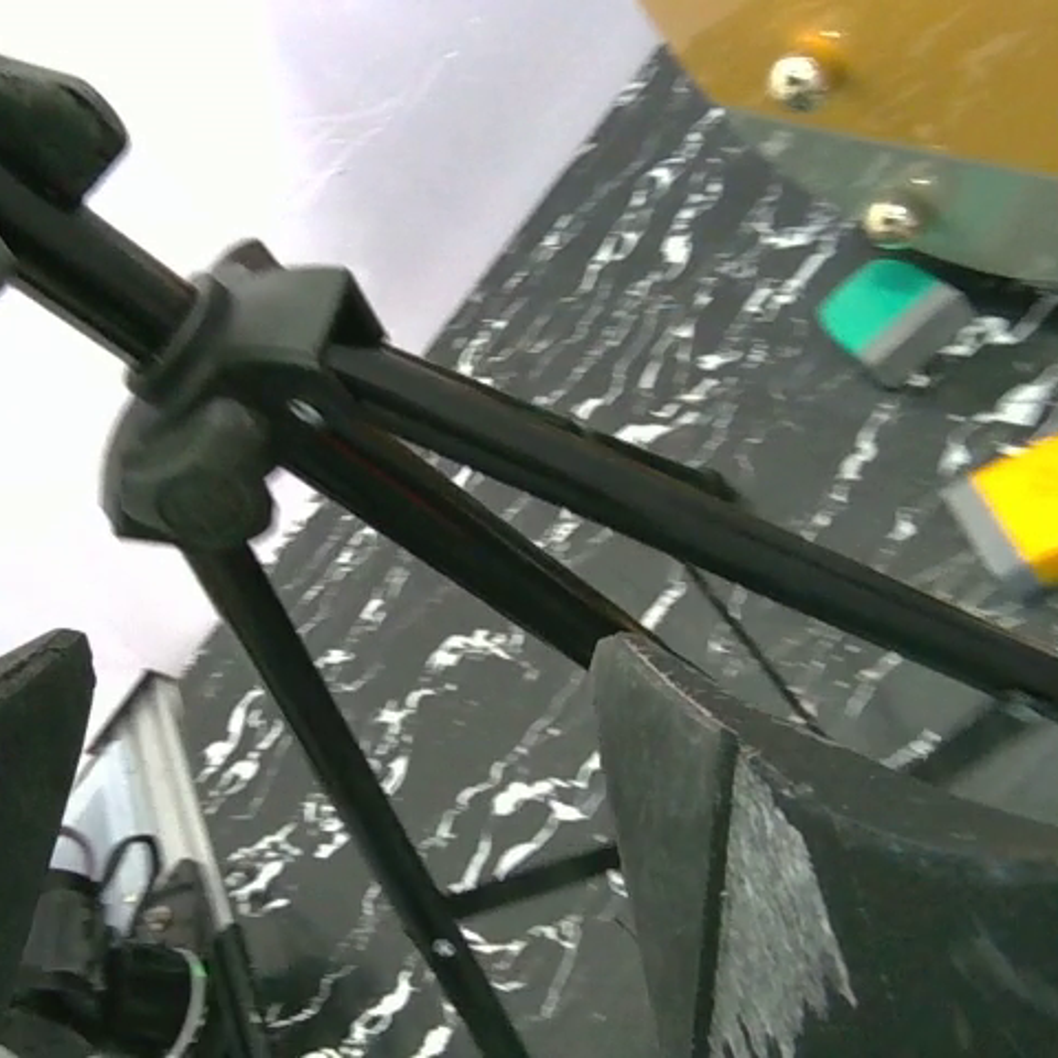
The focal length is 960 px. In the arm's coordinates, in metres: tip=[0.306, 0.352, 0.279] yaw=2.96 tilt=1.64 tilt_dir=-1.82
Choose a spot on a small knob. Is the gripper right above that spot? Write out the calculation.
Small knob: at (796, 76)
Spot straight below the gripper: (986, 1032)
Gap right in the image ≈ 0.108 m, ignoring height (the point only appears left of the landing spot because of the viewpoint)
Gap up in the image ≈ 0.249 m
Image right, in the arm's axes = (cos(yaw), sin(yaw)) = (cos(2.96), sin(2.96)) = (-0.984, 0.181)
Image up, in the arm's axes = (-sin(yaw), cos(yaw)) = (-0.181, -0.984)
Move = gap right × image right + gap up × image up = 0.108 × (-0.984, 0.181) + 0.249 × (-0.181, -0.984) = (-0.151, -0.225) m
New position = tip + move = (0.306, 0.352) + (-0.151, -0.225) = (0.155, 0.127) m
Length of the move = √((-0.151)² + (-0.225)²) = 0.271 m
Lined up (within 0.02 m)? 0.271 ≥ 0.02, so no
